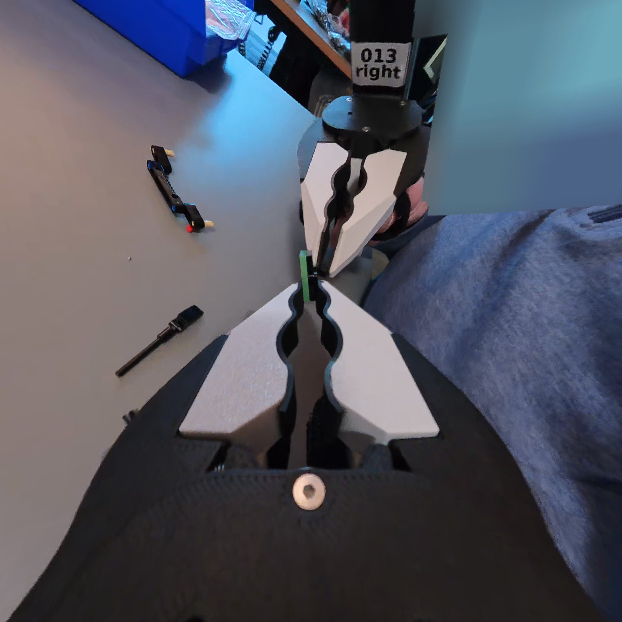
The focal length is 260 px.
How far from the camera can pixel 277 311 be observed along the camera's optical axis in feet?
0.351

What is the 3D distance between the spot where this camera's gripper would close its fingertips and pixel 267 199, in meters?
0.174

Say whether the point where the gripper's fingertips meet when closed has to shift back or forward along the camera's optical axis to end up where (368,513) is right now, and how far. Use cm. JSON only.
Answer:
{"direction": "back", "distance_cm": 10.5}

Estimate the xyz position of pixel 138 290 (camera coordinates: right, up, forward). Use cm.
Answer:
(-10.6, 1.3, 16.0)

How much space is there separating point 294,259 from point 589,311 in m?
0.206

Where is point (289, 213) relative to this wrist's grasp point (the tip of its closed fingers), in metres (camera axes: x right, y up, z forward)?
(-0.024, 0.093, 0.139)

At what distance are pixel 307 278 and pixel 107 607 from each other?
0.115 metres

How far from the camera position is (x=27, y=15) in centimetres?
22.1

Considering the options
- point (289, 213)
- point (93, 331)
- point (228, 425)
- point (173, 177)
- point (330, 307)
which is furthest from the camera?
point (289, 213)

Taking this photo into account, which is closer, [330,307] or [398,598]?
[398,598]

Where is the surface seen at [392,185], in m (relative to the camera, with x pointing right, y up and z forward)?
(0.051, 0.078, 0.163)

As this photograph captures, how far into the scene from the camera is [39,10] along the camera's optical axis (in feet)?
0.760

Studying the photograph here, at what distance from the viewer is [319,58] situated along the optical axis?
128.4 centimetres

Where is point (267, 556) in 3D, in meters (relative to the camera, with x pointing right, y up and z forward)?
(-0.007, -0.039, 0.042)

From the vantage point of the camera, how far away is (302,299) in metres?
0.130

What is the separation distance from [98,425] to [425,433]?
0.140 metres

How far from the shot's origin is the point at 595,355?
0.395 feet

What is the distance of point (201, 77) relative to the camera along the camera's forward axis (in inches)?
13.03

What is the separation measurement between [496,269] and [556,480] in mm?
117

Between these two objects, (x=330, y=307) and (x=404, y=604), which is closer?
(x=404, y=604)

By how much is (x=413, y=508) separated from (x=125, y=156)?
276mm

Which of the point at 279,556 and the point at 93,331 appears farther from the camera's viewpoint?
the point at 93,331

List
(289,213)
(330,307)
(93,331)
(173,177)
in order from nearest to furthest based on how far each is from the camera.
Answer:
(330,307) < (93,331) < (173,177) < (289,213)

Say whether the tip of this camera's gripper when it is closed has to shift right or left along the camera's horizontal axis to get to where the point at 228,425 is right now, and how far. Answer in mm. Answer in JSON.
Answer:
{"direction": "left", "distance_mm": 21}

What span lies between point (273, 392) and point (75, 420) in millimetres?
108

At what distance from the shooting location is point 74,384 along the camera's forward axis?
123 mm

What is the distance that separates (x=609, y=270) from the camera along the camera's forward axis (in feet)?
0.427
